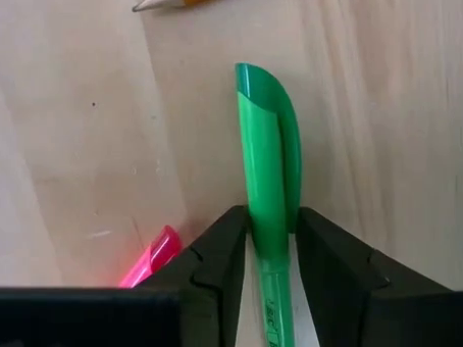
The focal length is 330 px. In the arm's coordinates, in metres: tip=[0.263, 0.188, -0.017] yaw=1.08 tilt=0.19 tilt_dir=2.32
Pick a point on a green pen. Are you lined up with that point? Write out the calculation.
Green pen: pixel (267, 154)
Where the gripper would land: (275, 223)
Offset right in the picture ≈ -0.005 m
Offset up in the picture ≈ 0.024 m
Picture right, in the arm's axes = (cos(yaw), sin(yaw)) = (cos(1.08), sin(1.08)) = (0.471, 0.882)
Picture up, in the arm's axes = (-sin(yaw), cos(yaw)) = (-0.882, 0.471)
Move = offset right * picture right + offset up * picture up = -0.005 * (0.471, 0.882) + 0.024 * (-0.882, 0.471) = (-0.024, 0.007) m
Target = tip + move = (0.263, 0.188) + (-0.024, 0.007) = (0.239, 0.195) m
Length of the move = sqrt((-0.024)^2 + 0.007^2) = 0.025 m
Lined up (within 0.02 m)? 0.025 >= 0.02, so no
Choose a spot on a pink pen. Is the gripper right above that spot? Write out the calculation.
Pink pen: pixel (150, 260)
Where the gripper would land: (275, 223)
Offset right in the picture ≈ -0.039 m
Offset up in the picture ≈ -0.007 m
Picture right, in the arm's axes = (cos(yaw), sin(yaw)) = (cos(1.08), sin(1.08)) = (0.471, 0.882)
Picture up, in the arm's axes = (-sin(yaw), cos(yaw)) = (-0.882, 0.471)
Move = offset right * picture right + offset up * picture up = -0.039 * (0.471, 0.882) + (-0.007) * (-0.882, 0.471) = (-0.012, -0.038) m
Target = tip + move = (0.263, 0.188) + (-0.012, -0.038) = (0.251, 0.150) m
Length of the move = sqrt((-0.012)^2 + (-0.038)^2) = 0.040 m
Lined up (within 0.02 m)? 0.040 >= 0.02, so no
